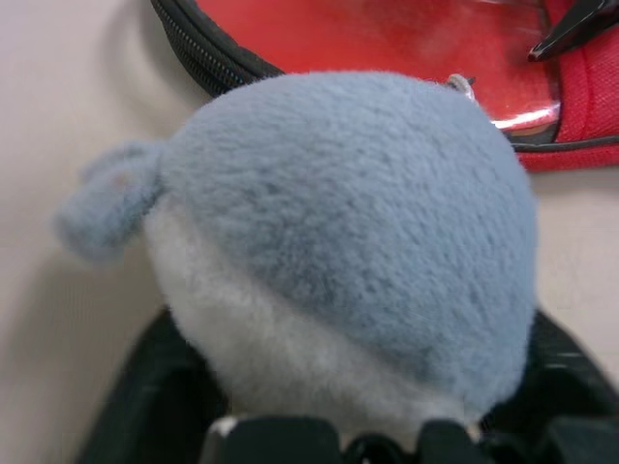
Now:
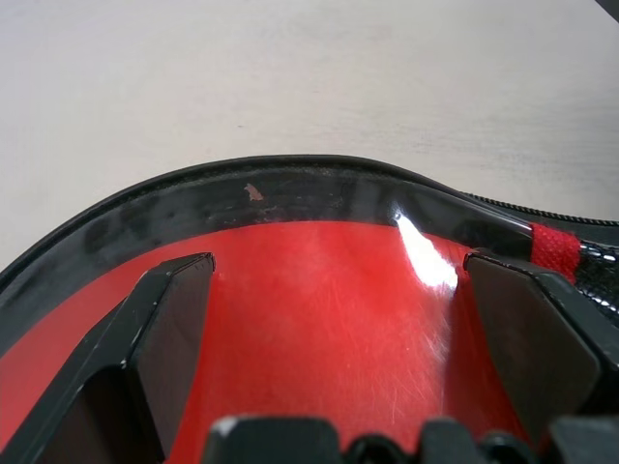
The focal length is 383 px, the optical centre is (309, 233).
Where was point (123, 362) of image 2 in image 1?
on the gripper
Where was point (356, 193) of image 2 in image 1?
out of view
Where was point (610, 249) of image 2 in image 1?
out of view
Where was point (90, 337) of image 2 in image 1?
on the gripper
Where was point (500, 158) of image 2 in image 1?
out of view
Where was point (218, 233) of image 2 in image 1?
out of view
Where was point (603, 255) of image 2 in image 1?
out of view
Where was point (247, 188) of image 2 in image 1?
out of view
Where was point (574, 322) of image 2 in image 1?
on the gripper
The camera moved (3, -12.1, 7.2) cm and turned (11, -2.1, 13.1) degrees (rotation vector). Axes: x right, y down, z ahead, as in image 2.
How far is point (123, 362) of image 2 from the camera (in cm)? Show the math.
Match in image 1: it moves with the camera, so can't triangulate
Depth by eye ≈ 5.7 cm
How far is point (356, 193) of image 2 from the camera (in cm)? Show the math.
Match in image 1: out of view, so can't triangulate
Depth by eye ≈ 12.4 cm
